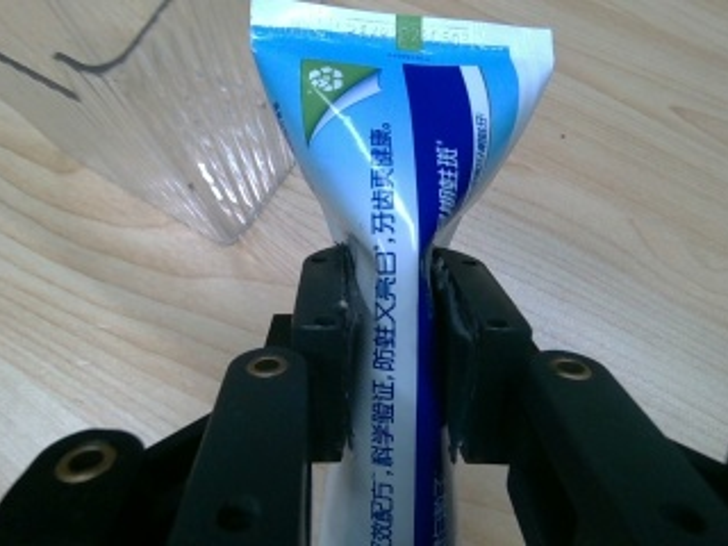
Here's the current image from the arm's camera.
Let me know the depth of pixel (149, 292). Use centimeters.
It's 19.4 centimeters away.
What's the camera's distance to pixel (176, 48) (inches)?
Somewhere near 4.4 inches.
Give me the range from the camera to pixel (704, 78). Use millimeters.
The camera is 228 millimeters from pixel (704, 78).
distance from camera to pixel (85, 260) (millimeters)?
The depth is 199 millimeters.
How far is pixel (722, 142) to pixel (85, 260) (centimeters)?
About 27.4 centimeters apart.
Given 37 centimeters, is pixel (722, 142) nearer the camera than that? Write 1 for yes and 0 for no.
1
